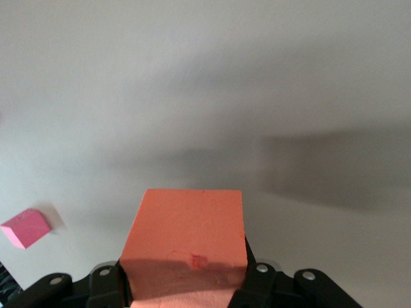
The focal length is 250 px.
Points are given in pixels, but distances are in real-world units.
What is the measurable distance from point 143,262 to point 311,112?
166 mm

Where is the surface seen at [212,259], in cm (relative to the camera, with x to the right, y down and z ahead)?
(0.3, 4.8, 11.5)

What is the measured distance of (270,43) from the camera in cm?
19.2

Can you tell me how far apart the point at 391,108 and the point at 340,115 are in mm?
32

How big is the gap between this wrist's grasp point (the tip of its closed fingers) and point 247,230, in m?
0.142

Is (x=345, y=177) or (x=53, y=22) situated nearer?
(x=345, y=177)

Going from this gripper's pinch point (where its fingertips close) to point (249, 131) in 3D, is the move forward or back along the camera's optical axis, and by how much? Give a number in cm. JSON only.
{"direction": "forward", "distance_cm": 7.1}

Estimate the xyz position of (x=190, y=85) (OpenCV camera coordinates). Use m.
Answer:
(-0.016, -0.068, 0.242)

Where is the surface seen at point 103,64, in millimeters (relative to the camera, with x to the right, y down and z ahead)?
(-118, -103, 282)

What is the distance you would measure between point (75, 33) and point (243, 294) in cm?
31.6

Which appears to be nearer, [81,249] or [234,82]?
[234,82]

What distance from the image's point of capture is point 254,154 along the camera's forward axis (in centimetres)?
24.2

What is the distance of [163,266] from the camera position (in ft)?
0.380

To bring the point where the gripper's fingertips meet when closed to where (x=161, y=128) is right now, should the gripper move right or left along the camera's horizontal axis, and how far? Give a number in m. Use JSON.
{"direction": "left", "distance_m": 0.040}

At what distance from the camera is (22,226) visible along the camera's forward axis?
21.07 inches

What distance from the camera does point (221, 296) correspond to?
4.74 inches

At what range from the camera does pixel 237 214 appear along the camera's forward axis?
0.139 m

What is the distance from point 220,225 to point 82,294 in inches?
2.73

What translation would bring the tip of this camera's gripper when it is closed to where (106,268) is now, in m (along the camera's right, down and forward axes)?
(-0.036, -0.007, -0.048)

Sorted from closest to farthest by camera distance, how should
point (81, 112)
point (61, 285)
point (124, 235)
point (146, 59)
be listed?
point (61, 285) < point (146, 59) < point (81, 112) < point (124, 235)

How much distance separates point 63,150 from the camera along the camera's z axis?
400 millimetres

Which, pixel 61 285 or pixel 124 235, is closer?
pixel 61 285

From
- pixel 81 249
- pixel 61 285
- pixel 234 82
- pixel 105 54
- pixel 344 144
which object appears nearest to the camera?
pixel 61 285

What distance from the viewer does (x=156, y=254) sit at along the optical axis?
117mm

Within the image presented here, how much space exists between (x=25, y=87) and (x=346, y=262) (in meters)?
0.483

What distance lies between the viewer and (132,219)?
1.298 ft

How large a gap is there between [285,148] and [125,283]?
16.8cm
